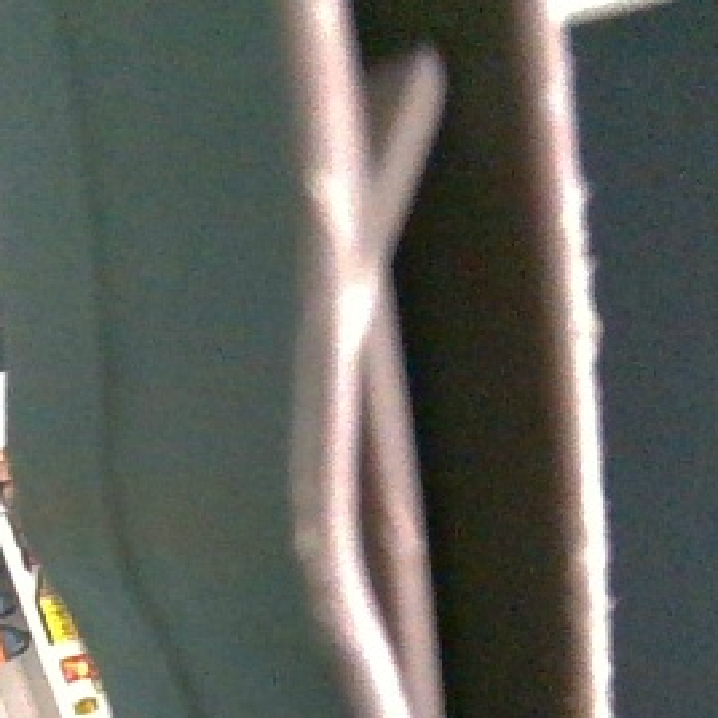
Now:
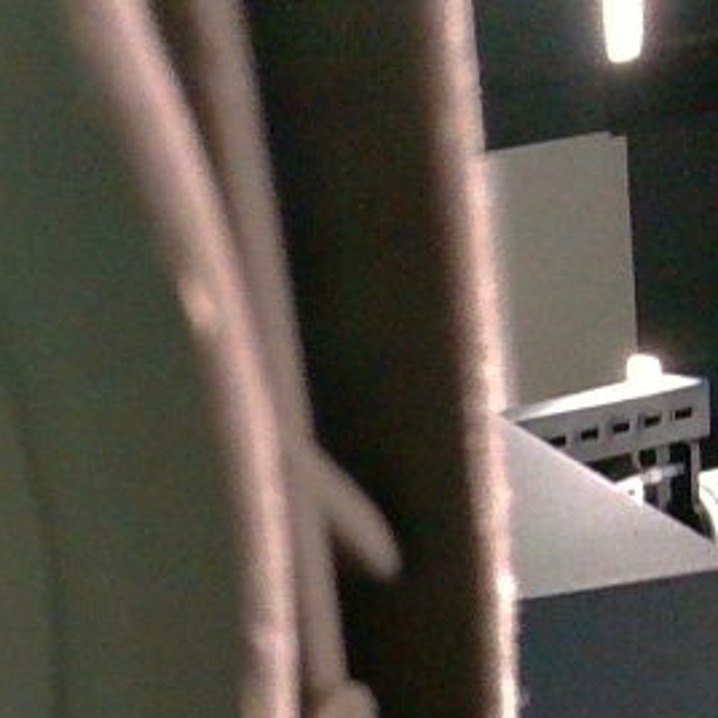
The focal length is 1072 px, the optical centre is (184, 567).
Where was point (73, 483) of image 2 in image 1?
moved
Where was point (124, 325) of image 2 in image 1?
moved
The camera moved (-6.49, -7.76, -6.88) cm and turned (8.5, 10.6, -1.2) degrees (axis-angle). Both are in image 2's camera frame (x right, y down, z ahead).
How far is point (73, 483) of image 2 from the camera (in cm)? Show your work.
Match in image 1: it moved, so can't triangulate
Depth ~ 5.4 cm
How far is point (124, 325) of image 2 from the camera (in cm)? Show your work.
Match in image 1: it moved, so can't triangulate
Depth ~ 5.1 cm
